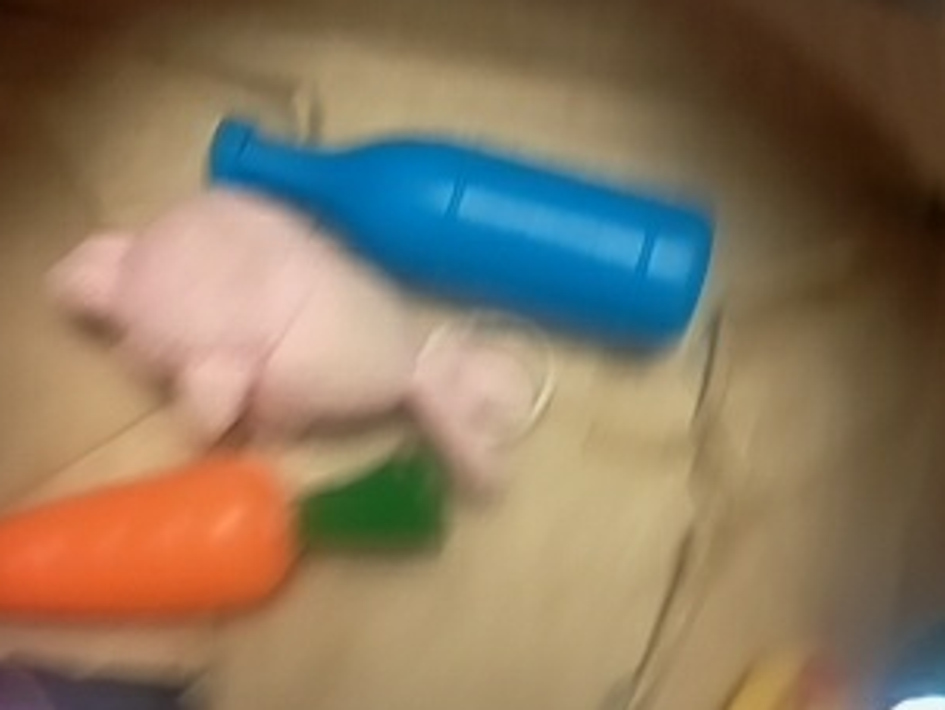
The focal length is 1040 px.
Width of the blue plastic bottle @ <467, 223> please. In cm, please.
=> 3 centimeters
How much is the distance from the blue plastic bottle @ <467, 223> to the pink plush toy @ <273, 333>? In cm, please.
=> 5 centimeters
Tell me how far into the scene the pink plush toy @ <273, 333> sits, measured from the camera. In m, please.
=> 0.21 meters
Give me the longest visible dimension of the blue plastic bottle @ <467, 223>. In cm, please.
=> 11 centimeters
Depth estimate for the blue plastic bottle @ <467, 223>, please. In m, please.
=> 0.22 meters
